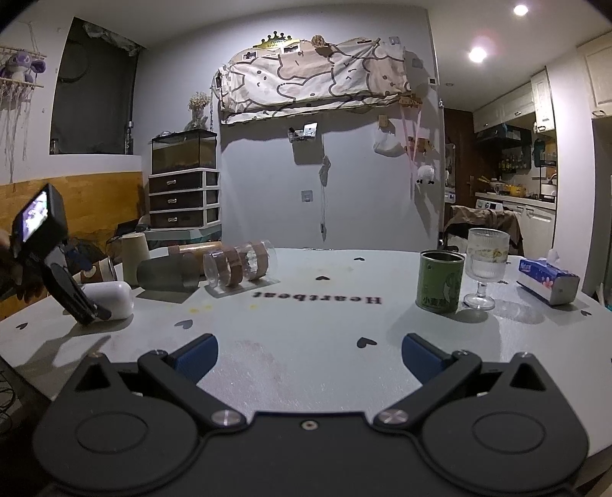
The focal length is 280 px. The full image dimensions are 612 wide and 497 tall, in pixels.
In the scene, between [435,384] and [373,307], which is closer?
[435,384]

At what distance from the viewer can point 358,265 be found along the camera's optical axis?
0.659 m

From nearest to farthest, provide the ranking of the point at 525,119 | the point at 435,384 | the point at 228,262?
1. the point at 435,384
2. the point at 228,262
3. the point at 525,119

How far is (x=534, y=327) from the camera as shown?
322 mm

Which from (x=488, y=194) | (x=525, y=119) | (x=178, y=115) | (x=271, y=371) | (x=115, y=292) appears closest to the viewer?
(x=271, y=371)

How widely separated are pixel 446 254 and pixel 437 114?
108.0cm

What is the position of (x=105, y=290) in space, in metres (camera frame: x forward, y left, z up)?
(0.348, 0.313, -0.038)

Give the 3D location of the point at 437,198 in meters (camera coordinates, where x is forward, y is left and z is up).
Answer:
(1.266, -0.610, 0.326)

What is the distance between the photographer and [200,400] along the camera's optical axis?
0.214 feet

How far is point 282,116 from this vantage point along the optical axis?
124.0 cm

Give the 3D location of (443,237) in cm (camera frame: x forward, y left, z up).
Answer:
(133.4, -66.4, 14.3)

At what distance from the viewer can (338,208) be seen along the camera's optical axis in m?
1.366

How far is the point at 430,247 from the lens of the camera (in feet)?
4.388

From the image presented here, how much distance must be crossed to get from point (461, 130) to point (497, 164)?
626 mm

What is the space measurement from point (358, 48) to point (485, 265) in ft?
4.238

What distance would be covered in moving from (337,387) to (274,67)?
1.468 meters

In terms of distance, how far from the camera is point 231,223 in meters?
1.467

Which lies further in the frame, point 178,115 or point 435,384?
point 178,115

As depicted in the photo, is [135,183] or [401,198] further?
[135,183]

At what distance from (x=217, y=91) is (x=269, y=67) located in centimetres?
30.5

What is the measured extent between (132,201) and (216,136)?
626mm

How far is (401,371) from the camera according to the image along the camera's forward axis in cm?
27.4

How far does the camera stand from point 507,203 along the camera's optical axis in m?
2.211
